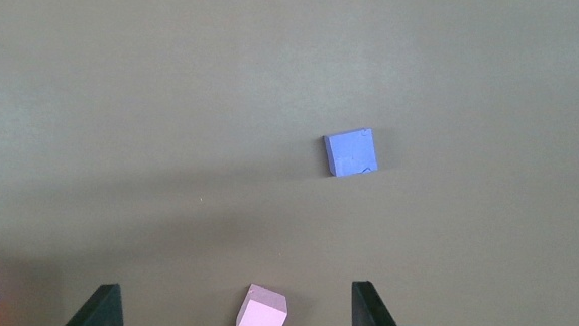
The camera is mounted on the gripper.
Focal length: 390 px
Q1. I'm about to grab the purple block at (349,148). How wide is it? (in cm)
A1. 6.5 centimetres

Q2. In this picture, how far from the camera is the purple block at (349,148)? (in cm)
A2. 55.1 centimetres

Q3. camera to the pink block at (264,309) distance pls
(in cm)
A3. 56.5 centimetres

